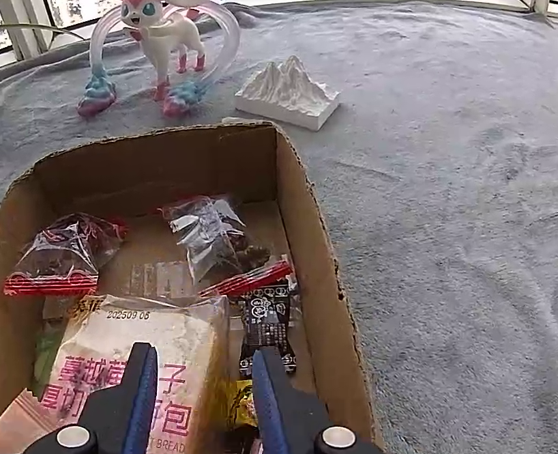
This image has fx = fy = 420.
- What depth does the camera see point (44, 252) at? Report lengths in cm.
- 19.9 centimetres
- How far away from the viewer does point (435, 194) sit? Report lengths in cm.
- 29.7 centimetres
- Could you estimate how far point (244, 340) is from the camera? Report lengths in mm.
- 202 millimetres
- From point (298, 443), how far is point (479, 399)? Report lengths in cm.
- 16.4 centimetres
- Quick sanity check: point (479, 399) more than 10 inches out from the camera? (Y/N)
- N
